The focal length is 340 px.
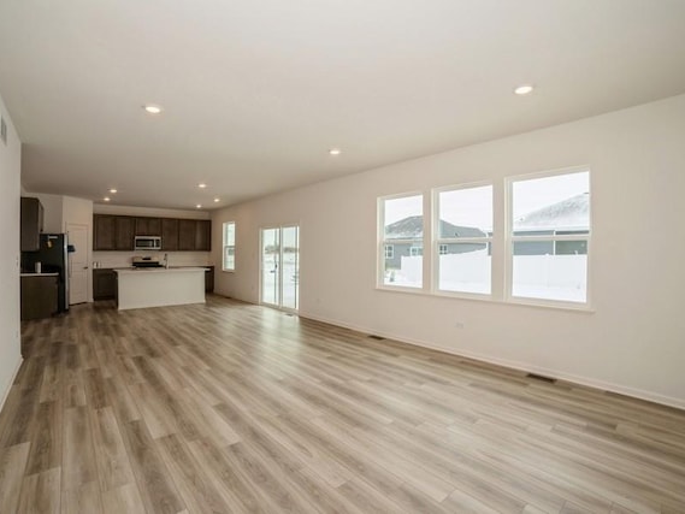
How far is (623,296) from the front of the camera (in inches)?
134

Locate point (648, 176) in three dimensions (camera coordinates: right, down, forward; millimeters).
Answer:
(2868, -756, 3264)

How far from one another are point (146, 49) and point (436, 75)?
2.11m

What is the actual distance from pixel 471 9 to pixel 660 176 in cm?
260

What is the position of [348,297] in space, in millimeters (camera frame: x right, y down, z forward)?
(105, 745, 6248)

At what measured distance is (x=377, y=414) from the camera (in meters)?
2.92

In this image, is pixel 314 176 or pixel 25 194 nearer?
pixel 314 176

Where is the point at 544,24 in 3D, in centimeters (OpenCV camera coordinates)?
(123, -142, 212)

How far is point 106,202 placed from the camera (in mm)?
9486

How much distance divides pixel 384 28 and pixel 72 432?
3.59 metres

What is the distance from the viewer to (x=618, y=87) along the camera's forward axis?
9.56 ft

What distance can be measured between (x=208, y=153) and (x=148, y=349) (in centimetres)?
287

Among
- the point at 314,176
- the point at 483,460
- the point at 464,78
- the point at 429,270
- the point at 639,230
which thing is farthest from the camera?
the point at 314,176

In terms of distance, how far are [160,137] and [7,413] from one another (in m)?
3.08

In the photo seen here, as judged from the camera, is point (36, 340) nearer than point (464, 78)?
No

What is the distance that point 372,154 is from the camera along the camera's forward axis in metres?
4.90

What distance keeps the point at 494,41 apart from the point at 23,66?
340 cm

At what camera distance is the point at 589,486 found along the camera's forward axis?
2056 millimetres

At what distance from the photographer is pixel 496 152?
14.0ft

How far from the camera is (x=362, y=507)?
1.84m

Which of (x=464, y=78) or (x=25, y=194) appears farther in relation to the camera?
(x=25, y=194)

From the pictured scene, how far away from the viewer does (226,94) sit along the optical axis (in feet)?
9.87

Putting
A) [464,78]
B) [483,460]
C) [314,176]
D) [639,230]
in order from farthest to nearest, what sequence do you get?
[314,176] > [639,230] > [464,78] > [483,460]
